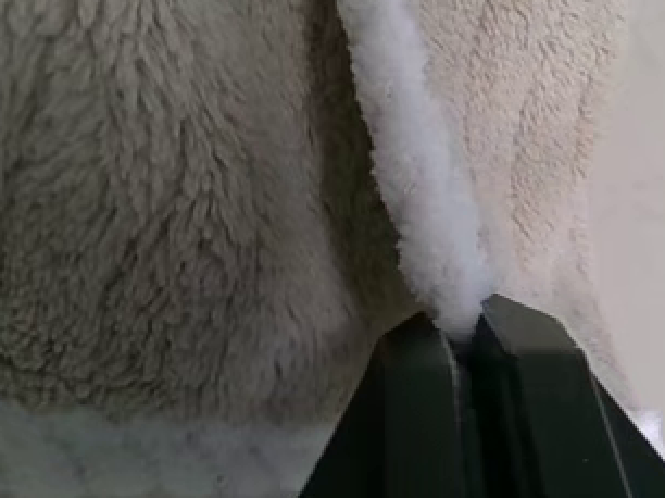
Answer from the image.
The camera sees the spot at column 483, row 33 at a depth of 10.4 centimeters.
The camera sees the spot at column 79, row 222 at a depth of 7.0 centimeters.
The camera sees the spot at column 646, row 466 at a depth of 6.7 centimeters.
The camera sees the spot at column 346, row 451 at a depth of 6.7 centimeters.
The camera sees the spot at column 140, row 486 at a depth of 8.2 centimeters.
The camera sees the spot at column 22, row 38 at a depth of 6.6 centimeters.
